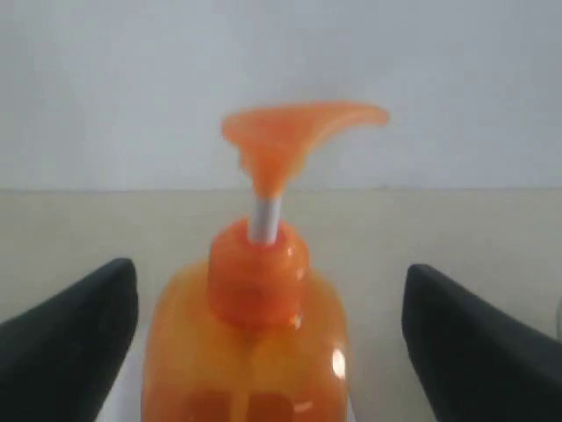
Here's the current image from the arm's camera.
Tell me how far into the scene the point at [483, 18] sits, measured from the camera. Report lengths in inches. approx. 19.4 inches
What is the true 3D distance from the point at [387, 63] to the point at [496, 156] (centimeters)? approx. 22.8 centimeters
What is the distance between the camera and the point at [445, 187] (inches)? approx. 25.2 inches
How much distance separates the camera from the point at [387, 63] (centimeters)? approx. 51.2 centimeters
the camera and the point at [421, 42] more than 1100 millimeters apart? nope
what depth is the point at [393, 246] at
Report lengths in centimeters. approx. 54.0 centimeters
